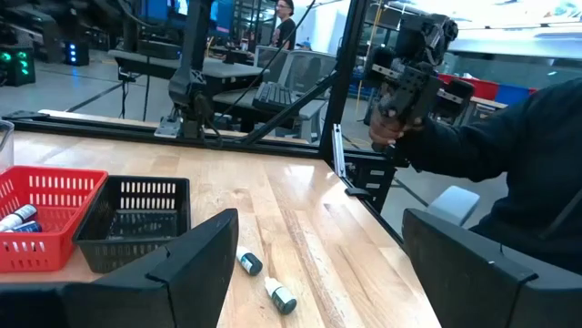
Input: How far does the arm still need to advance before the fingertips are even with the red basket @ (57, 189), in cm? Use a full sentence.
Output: The remaining forward travel before the fingers are even with the red basket @ (57, 189) is 27.0 cm.
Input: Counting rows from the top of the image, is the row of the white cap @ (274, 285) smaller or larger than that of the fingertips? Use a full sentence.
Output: The row number is larger for the white cap @ (274, 285).
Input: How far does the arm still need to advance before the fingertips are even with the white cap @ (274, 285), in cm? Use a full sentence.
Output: The remaining forward travel before the fingers are even with the white cap @ (274, 285) is 17.1 cm.
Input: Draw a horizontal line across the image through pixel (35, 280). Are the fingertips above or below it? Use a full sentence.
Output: In the image, the fingertips are above pixel (35, 280).
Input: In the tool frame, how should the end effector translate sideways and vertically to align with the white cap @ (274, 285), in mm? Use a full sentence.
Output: Aligning the claw with the white cap @ (274, 285) in the gripper's own frame takes 33 mm left and 185 mm down.
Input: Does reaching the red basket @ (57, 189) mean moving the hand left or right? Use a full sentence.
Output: Relative to the end effector, the red basket @ (57, 189) falls on the left.
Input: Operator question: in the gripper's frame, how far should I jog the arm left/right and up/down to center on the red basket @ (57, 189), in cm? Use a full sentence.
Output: To center the red basket @ (57, 189) on the tool axis, the gripper moves 33.7 cm left and 11.2 cm down.
